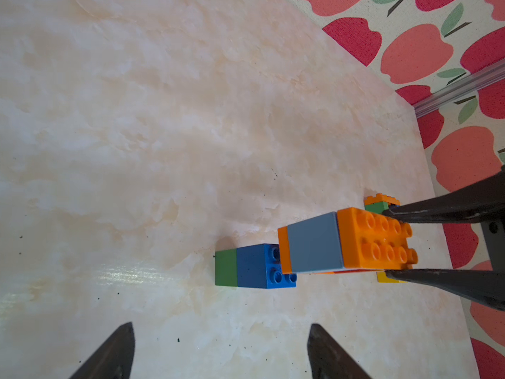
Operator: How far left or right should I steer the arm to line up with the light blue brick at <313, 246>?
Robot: Right by 0.060 m
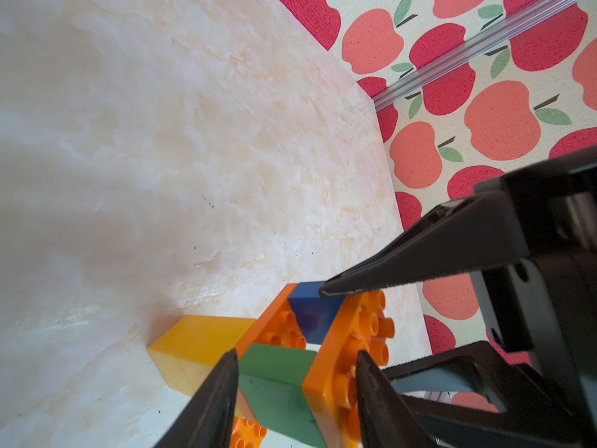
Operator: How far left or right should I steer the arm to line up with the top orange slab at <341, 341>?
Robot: Right by 0.017 m
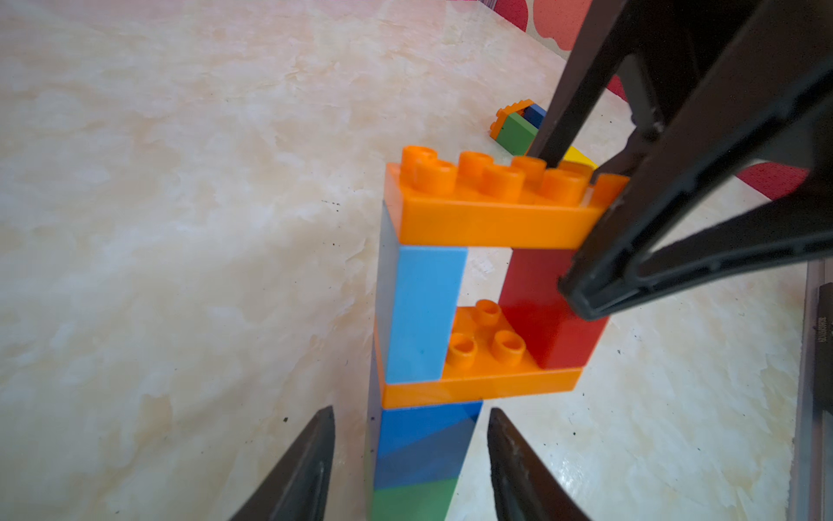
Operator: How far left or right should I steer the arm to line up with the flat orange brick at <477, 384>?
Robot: Right by 0.017 m
